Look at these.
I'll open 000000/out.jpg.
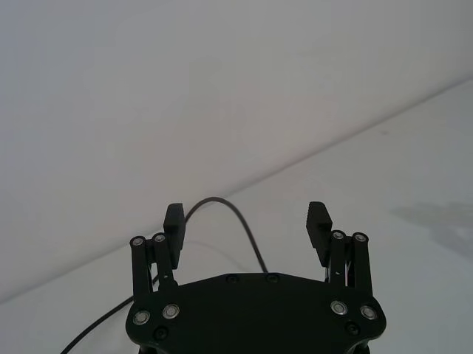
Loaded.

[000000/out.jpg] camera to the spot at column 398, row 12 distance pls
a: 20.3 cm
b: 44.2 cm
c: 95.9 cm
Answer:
b: 44.2 cm
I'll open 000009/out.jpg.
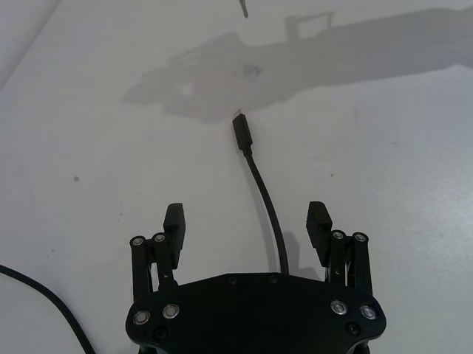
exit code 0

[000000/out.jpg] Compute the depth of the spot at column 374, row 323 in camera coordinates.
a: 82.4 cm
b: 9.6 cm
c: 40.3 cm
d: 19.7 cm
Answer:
b: 9.6 cm
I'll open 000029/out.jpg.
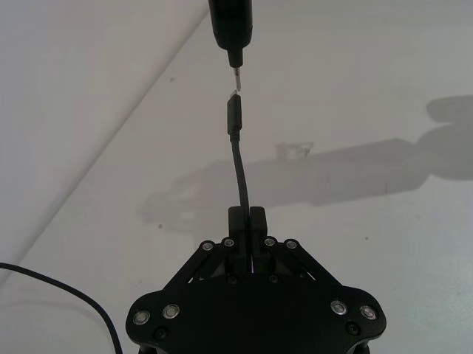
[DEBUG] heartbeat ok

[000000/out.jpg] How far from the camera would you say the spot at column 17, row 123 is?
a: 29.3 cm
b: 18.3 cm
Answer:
a: 29.3 cm
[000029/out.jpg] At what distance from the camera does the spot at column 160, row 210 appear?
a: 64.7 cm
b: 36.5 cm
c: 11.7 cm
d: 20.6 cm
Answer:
b: 36.5 cm
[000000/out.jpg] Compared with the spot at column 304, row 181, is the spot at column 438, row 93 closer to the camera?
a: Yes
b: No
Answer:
b: No
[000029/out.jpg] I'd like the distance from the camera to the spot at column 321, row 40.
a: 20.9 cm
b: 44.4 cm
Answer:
b: 44.4 cm
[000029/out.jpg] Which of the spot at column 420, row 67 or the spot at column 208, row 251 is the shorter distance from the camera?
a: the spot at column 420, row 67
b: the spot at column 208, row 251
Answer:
b: the spot at column 208, row 251
